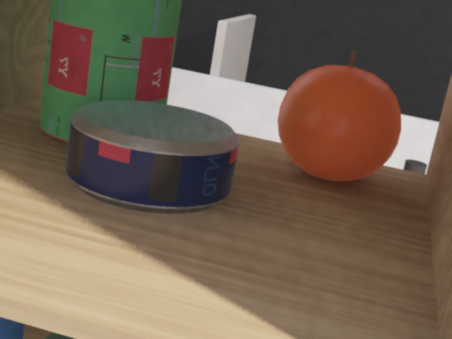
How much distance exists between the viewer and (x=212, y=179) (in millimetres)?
339

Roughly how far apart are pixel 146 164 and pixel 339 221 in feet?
0.349

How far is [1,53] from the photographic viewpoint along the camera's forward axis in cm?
44.9

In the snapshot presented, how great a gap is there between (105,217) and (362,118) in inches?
6.16

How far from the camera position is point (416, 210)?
40.2 centimetres

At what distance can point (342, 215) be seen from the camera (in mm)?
375

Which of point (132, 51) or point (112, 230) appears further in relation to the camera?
point (132, 51)

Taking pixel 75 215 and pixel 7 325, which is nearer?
pixel 75 215

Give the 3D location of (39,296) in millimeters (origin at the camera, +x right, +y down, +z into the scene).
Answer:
(-63, 43, 243)

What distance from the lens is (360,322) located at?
264 millimetres

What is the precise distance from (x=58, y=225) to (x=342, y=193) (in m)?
0.175

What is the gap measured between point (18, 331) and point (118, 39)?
0.160 metres

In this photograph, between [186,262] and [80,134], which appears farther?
[80,134]

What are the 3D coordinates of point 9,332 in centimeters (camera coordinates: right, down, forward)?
(-10.5, 7.9, 34.8)

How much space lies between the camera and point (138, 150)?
12.64 inches

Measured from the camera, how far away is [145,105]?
1.266 ft

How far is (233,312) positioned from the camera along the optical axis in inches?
10.04
